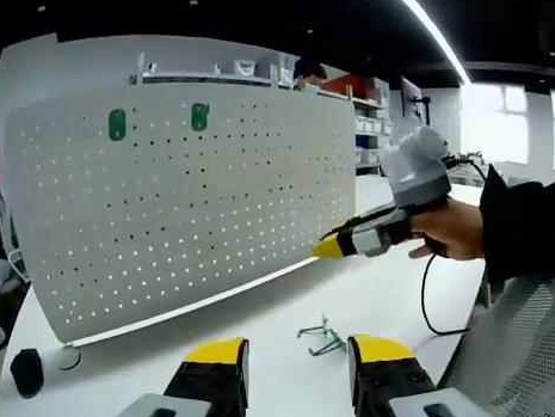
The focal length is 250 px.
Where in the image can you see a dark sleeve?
(546, 225)

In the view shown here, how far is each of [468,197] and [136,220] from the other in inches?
57.51

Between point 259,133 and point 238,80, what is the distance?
98.72 inches

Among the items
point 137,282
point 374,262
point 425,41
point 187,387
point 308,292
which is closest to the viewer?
point 187,387

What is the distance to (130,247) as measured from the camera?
12.90 inches

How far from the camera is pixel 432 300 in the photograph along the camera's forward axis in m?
0.361

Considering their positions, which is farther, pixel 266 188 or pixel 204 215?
pixel 266 188

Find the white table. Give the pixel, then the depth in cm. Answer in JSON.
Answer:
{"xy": [271, 405], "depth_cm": 21.4}

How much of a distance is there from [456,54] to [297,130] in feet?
13.918

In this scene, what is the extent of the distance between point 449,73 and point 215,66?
15.308 ft

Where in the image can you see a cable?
(423, 302)

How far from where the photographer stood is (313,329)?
336 millimetres

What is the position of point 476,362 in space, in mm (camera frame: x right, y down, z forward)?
(242, 188, 192)

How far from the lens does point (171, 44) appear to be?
2.375 meters

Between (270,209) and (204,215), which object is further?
(270,209)

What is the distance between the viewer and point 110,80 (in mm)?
2052

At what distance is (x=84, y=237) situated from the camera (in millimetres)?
281

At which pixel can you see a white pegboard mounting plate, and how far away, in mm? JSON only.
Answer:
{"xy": [174, 202], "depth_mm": 363}

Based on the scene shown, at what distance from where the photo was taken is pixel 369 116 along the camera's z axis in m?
4.494

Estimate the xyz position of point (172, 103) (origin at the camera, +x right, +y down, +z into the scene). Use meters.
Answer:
(-0.159, -0.157, 0.333)

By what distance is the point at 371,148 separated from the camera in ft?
14.120
